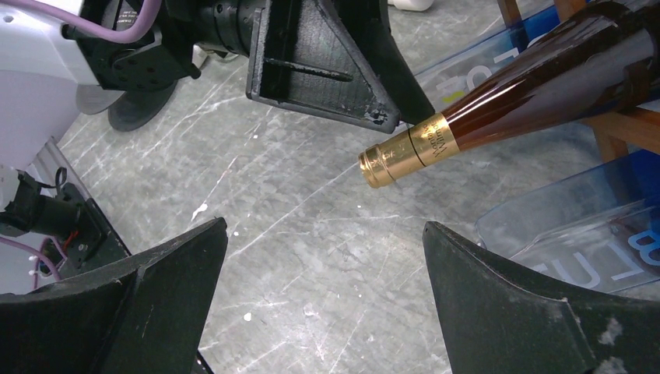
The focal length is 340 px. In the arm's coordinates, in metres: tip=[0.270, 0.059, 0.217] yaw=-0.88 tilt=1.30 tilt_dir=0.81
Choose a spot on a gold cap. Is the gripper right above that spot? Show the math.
Gold cap: pixel (423, 146)
Where the gripper would land: (420, 284)
Offset right in the picture: about 0.038 m
Offset up in the picture: about 0.065 m
Picture right, in the arm's axes = (cos(yaw), sin(yaw)) = (cos(-0.88), sin(-0.88)) = (0.637, -0.771)
Picture up, in the arm's axes = (-sin(yaw), cos(yaw)) = (0.771, 0.637)
Move = offset right * picture right + offset up * picture up = 0.038 * (0.637, -0.771) + 0.065 * (0.771, 0.637) = (0.074, 0.012) m
Target = tip + move = (0.270, 0.059) + (0.074, 0.012) = (0.344, 0.071) m
Length of the move = sqrt(0.074^2 + 0.012^2) = 0.075 m
Lined up (within 0.02 m)? 0.075 >= 0.02, so no
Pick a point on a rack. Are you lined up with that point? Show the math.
Rack: pixel (626, 128)
Where the gripper would land: (420, 284)
Offset right in the picture: about 0.150 m
Offset up in the picture: about 0.065 m
Picture right, in the arm's axes = (cos(yaw), sin(yaw)) = (cos(-0.88), sin(-0.88)) = (0.637, -0.771)
Picture up, in the arm's axes = (-sin(yaw), cos(yaw)) = (0.771, 0.637)
Move = offset right * picture right + offset up * picture up = 0.150 * (0.637, -0.771) + 0.065 * (0.771, 0.637) = (0.146, -0.074) m
Target = tip + move = (0.270, 0.059) + (0.146, -0.074) = (0.416, -0.015) m
Length of the move = sqrt(0.146^2 + (-0.074)^2) = 0.164 m
Lined up (within 0.02 m)? 0.164 >= 0.02, so no
